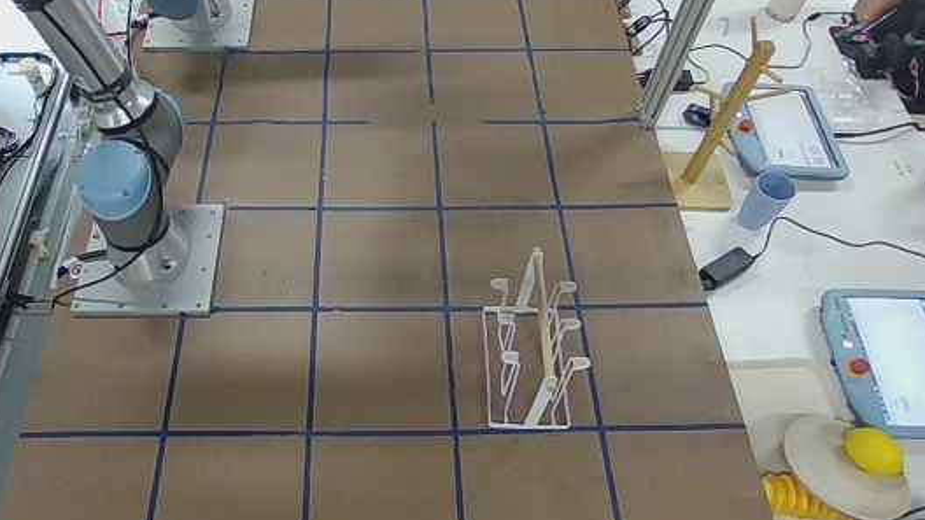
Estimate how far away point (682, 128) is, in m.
1.51
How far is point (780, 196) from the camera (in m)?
1.31
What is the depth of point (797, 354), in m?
1.21
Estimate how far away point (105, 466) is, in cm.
103.6
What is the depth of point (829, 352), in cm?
120.3
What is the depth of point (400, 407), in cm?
108.5
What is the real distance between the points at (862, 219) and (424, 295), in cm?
97.3
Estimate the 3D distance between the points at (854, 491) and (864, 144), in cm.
89.3
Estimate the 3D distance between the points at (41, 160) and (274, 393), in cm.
170.3
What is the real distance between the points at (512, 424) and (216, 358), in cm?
52.0
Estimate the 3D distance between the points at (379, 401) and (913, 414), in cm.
93.1
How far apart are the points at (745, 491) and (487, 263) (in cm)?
57.1
